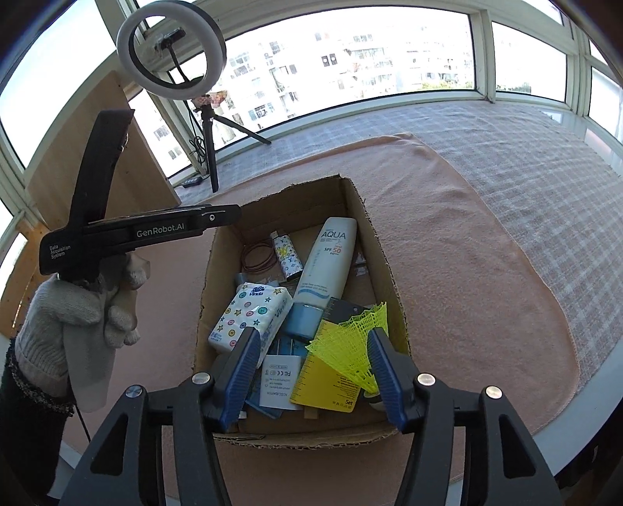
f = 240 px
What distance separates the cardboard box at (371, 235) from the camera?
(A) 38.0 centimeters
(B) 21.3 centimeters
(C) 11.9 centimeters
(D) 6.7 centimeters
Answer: B
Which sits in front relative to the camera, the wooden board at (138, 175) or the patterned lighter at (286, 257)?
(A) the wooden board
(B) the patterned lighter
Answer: B
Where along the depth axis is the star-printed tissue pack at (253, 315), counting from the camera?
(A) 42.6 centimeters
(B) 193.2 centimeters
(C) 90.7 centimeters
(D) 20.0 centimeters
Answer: D
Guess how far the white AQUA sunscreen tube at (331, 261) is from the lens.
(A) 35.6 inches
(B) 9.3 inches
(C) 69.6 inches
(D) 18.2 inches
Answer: B
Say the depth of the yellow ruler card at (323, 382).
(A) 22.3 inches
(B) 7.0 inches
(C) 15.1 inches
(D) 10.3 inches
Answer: B
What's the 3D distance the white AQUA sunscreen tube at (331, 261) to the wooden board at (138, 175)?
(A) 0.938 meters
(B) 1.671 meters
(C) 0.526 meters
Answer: C
